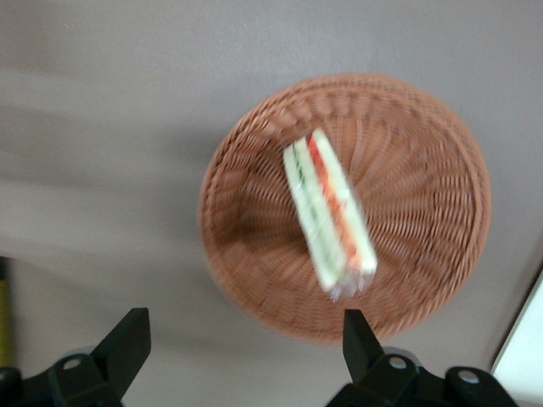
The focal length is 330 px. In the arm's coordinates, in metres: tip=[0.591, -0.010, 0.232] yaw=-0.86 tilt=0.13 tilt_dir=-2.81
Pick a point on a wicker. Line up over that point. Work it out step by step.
Wicker: at (425, 170)
Going straight down, the gripper lands at: (271, 198)
Error right in the picture ≈ 0.168 m
Error up in the picture ≈ 0.032 m
Picture right, in the arm's axes = (cos(yaw), sin(yaw)) = (cos(-0.86), sin(-0.86)) = (0.652, -0.758)
Picture up, in the arm's axes = (-sin(yaw), cos(yaw)) = (0.758, 0.652)
Move = error right * picture right + error up * picture up = 0.168 * (0.652, -0.758) + 0.032 * (0.758, 0.652) = (0.134, -0.106) m
Target = tip + move = (0.591, -0.010) + (0.134, -0.106) = (0.725, -0.116) m
Length of the move = sqrt(0.134^2 + (-0.106)^2) = 0.171 m
Lined up already (within 0.02 m)? 0.171 >= 0.02, so no
